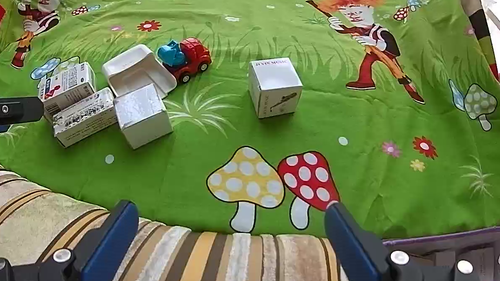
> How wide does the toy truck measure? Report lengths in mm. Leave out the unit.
49
